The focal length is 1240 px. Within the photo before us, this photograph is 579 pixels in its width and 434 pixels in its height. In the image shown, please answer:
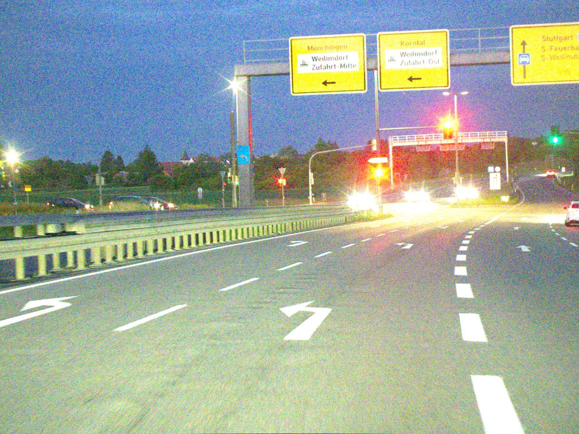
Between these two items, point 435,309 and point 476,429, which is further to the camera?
point 435,309

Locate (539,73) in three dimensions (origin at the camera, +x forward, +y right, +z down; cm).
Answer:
(4734, 953, -546)

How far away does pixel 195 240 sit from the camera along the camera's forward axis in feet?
118

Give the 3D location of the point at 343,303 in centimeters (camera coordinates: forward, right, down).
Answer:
(1851, 81, 128)

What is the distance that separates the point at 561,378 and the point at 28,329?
637 cm

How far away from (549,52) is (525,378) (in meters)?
37.8

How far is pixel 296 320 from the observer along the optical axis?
627 inches

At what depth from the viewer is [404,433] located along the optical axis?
8271 mm

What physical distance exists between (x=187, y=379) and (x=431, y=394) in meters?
2.13

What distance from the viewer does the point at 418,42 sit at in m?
48.1

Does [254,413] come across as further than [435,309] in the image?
No

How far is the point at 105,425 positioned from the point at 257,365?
10.7ft

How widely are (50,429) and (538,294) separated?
1459cm

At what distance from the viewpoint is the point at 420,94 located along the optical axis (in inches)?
1895

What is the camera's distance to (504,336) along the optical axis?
14669mm

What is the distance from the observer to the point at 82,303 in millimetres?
17792

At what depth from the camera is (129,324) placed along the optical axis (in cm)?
1500

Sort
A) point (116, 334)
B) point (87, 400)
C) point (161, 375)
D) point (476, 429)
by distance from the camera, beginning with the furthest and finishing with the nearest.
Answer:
point (116, 334)
point (161, 375)
point (87, 400)
point (476, 429)

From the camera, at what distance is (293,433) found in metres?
8.18

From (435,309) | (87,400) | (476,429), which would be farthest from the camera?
(435,309)

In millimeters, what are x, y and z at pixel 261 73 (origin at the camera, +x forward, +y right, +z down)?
(49389, -1113, -5659)

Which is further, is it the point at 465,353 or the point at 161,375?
the point at 465,353

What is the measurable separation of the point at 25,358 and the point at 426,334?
192 inches
